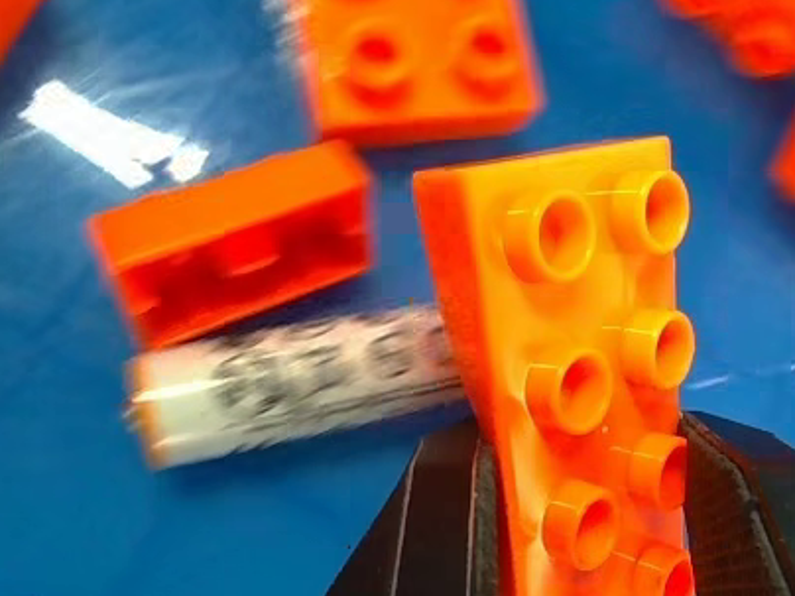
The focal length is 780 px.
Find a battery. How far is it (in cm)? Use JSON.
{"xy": [225, 396], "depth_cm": 9.7}
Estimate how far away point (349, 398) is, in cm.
10.5
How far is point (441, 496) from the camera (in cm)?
7.8
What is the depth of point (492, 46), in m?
0.116
